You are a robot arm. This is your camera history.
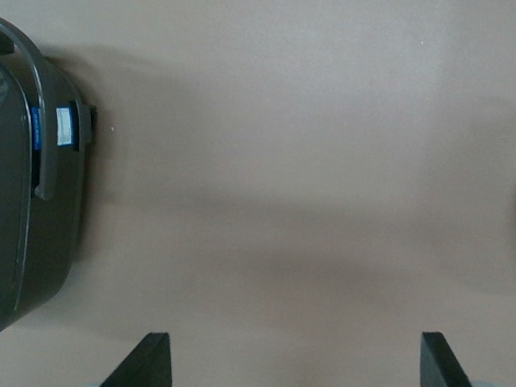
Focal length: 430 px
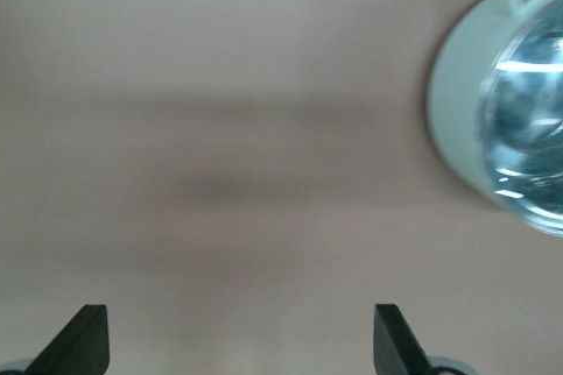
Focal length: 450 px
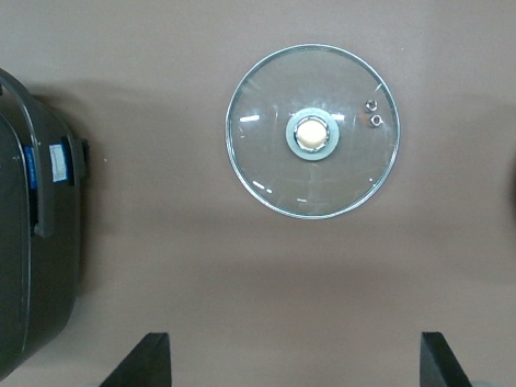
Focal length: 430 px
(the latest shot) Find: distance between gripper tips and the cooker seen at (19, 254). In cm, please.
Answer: 42.3
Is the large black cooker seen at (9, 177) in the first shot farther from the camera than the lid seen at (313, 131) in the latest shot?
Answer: No
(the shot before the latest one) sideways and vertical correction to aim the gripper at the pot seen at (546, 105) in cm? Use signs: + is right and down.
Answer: (+30.2, -7.5)
